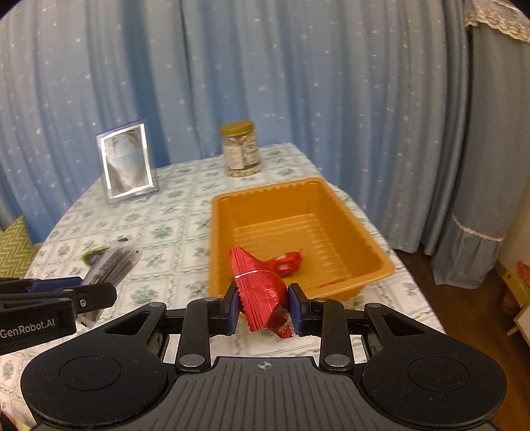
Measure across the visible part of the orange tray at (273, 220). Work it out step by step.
Actual size ≈ 22.8 cm
Edge pixels: (211, 235), (373, 239)
Size in the image = √((373 - 211)² + (239 - 235)²) = 162 px
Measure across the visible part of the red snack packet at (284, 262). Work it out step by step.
Actual size ≈ 3.0 cm
Edge pixels: (281, 255), (289, 274)
Size in the image = √((289 - 281)² + (274 - 255)²) = 21 px
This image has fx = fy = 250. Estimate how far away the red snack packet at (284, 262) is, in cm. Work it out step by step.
Distance from the camera = focal length × actual size / size in the image = 250 × 3.0 / 21 = 35.7 cm
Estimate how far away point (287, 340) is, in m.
0.276
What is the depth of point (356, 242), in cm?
33.0
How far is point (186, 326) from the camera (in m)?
0.074
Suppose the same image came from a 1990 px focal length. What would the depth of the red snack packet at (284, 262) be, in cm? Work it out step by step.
Distance from the camera = focal length × actual size / size in the image = 1990 × 3.0 / 21 = 284.3 cm
